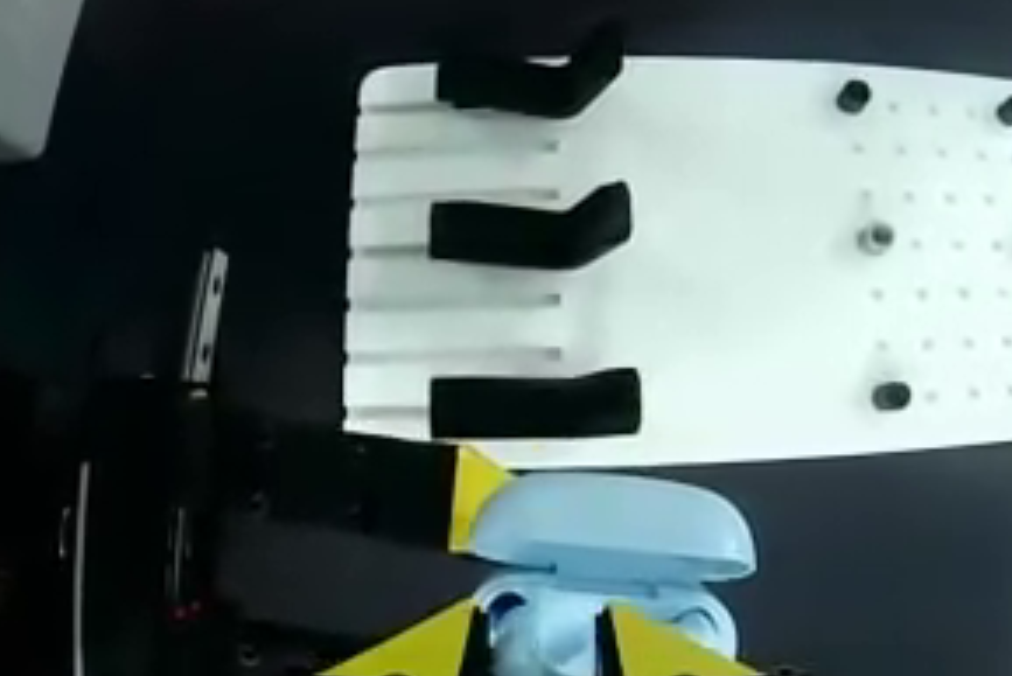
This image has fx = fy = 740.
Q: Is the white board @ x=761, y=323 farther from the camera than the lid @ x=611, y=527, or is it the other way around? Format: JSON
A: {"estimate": "white board"}
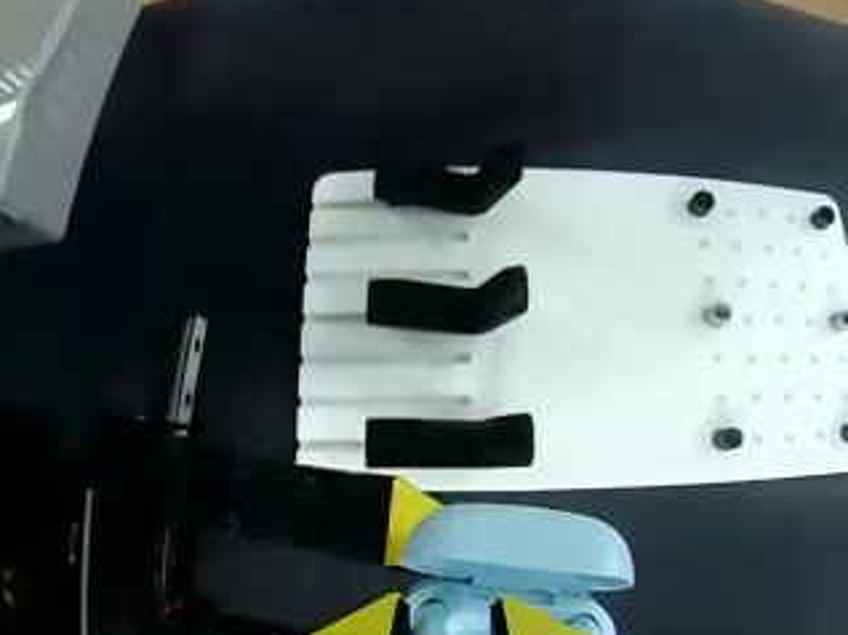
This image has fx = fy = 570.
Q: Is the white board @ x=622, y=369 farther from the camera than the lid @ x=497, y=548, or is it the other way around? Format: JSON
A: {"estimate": "white board"}
